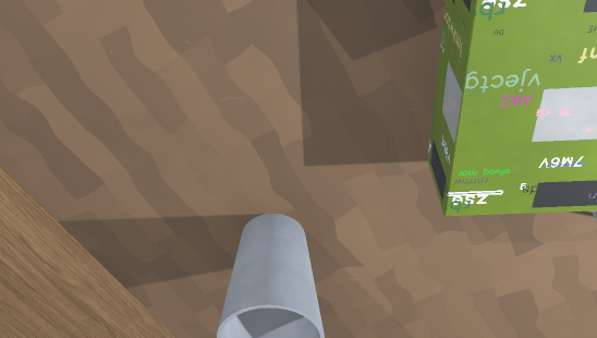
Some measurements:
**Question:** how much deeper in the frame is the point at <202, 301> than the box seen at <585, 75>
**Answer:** 21.6cm

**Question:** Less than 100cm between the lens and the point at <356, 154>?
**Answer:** yes

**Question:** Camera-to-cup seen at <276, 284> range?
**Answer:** 44.1cm

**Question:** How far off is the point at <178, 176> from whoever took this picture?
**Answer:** 49.3cm

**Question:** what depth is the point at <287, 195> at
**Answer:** 50.7cm

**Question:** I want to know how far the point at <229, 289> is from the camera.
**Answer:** 46.4cm

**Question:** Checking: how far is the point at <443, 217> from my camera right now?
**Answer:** 52.3cm

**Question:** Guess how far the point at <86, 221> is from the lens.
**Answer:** 52.2cm

